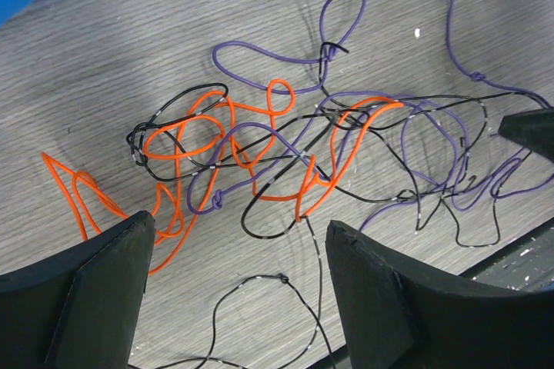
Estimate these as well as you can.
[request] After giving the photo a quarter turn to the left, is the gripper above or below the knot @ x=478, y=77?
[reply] Below
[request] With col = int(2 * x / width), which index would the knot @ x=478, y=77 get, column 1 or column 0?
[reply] Column 1
